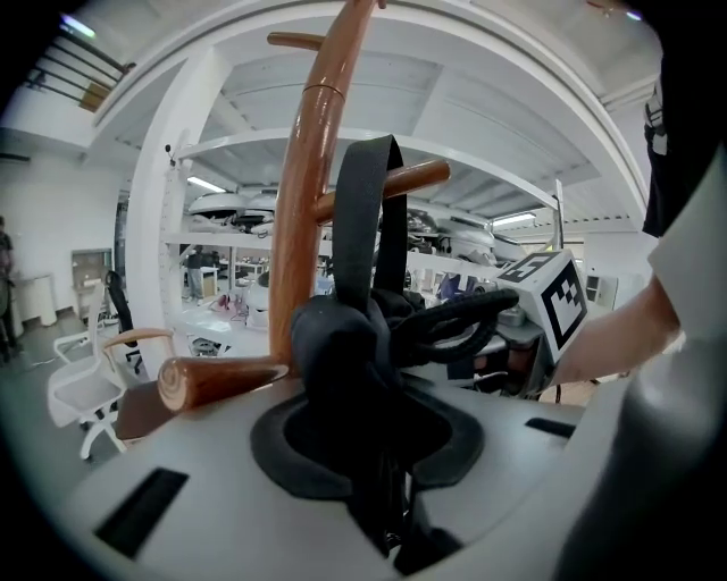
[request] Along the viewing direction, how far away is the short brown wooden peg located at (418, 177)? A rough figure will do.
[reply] 9 centimeters
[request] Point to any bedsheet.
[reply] not found
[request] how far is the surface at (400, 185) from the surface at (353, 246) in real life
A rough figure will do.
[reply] 6 centimeters
